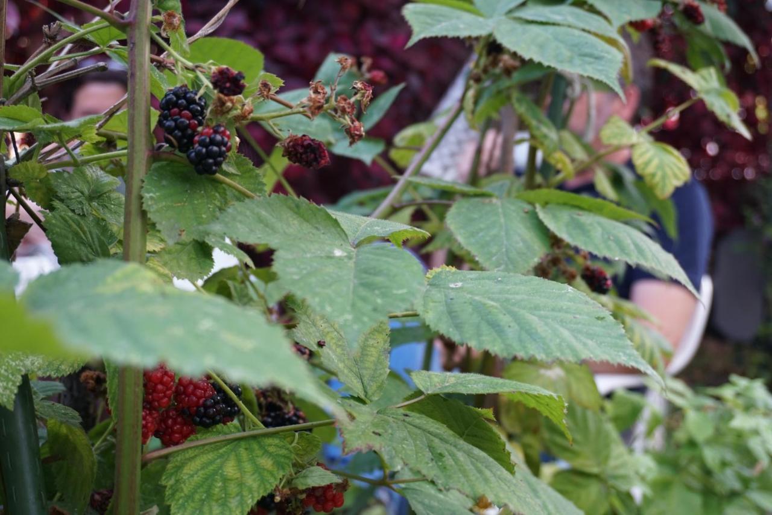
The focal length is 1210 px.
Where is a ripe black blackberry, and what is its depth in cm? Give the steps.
Location: (181, 117)
Edge pixels: (178, 149), (184, 86)
Size in the image = sqrt((184 - 178)**2 + (149 - 86)**2) = 63 px
Actual size ~ 2.5 cm
Distance = focal length * actual size / size in the image = 1210 * 2.5 / 63 = 48.0 cm
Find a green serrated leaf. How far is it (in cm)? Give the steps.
Location: (161, 325)
Edge pixels: (27, 291), (328, 399)
Size in the image = sqrt((328 - 27)**2 + (399 - 291)**2) = 320 px
Actual size ~ 9.1 cm
Distance = focal length * actual size / size in the image = 1210 * 9.1 / 320 = 34.4 cm
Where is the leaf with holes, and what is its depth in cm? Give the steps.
Location: (523, 319)
Edge pixels: (424, 293), (655, 374)
Size in the image = sqrt((655 - 424)**2 + (374 - 293)**2) = 245 px
Actual size ~ 9.6 cm
Distance = focal length * actual size / size in the image = 1210 * 9.6 / 245 = 47.4 cm
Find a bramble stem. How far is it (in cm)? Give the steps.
Location: (234, 437)
Edge pixels: (142, 457), (333, 420)
Size in the image = sqrt((333 - 142)**2 + (457 - 420)**2) = 195 px
Actual size ~ 7.8 cm
Distance = focal length * actual size / size in the image = 1210 * 7.8 / 195 = 48.4 cm
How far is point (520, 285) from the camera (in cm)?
49.7
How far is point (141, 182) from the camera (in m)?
0.454
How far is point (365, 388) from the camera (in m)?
0.530
